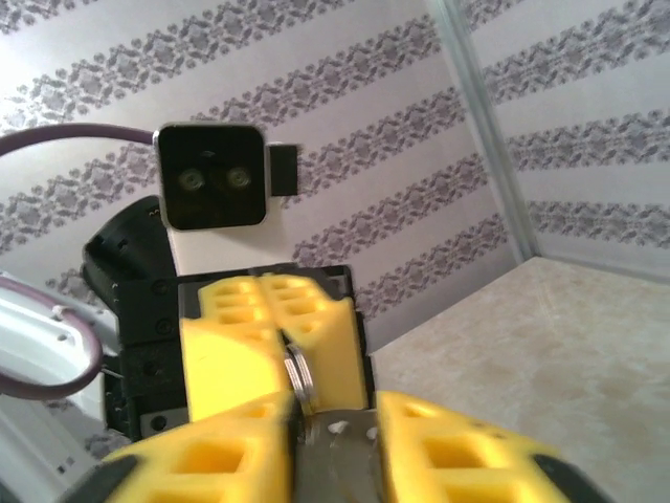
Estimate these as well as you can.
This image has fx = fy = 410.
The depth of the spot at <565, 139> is 66.3 cm.
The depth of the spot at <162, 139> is 15.3 cm.
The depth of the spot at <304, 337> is 10.4 cm.
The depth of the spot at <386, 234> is 79.3 cm.
